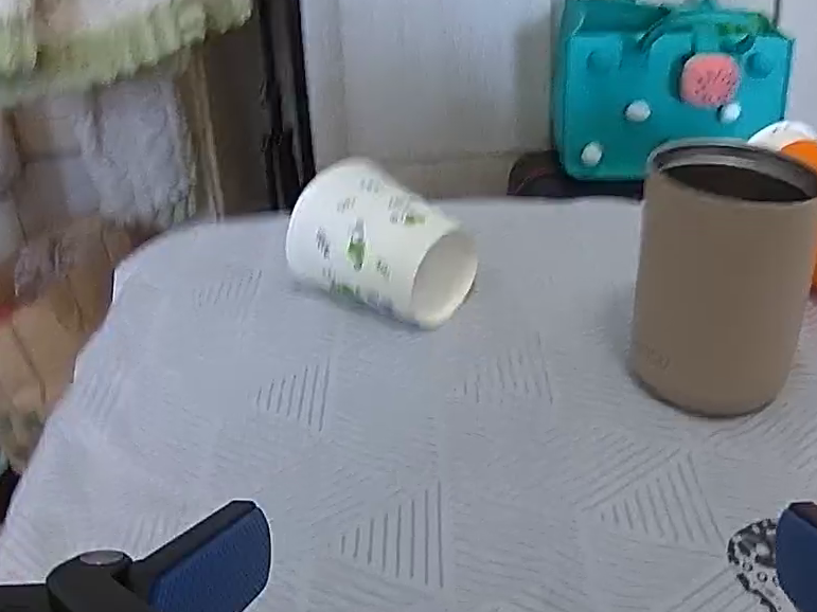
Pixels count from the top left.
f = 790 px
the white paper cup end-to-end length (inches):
4
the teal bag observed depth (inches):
35
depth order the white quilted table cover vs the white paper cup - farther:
white paper cup
